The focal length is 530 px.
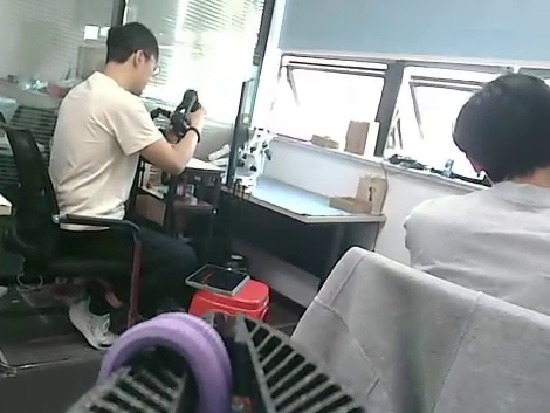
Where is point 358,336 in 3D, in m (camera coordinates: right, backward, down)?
(0.119, -0.739, 0.185)

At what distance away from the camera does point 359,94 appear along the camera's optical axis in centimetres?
302.6

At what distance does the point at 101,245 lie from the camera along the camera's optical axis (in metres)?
2.029

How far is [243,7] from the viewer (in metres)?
3.321

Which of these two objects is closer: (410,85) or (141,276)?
(141,276)

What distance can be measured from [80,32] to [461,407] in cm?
263.6

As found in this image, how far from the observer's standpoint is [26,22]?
100.44 inches

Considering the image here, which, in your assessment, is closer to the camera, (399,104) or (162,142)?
(162,142)

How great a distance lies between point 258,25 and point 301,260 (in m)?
1.555

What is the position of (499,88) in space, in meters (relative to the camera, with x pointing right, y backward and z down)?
(0.405, -0.966, -0.213)

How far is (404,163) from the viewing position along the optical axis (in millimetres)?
2785

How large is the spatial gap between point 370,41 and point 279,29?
29.45 inches

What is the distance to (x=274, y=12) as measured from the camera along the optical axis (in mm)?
3388

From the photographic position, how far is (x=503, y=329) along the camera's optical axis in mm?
651

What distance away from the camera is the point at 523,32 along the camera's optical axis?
2323 millimetres

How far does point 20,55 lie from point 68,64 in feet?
0.736

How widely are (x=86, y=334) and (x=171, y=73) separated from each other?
1.649 metres

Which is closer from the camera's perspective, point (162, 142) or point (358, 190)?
point (162, 142)

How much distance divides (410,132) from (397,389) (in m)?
2.253

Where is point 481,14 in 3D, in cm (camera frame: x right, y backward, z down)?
(94.3, -246.3, -87.4)

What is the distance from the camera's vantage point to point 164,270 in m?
2.066
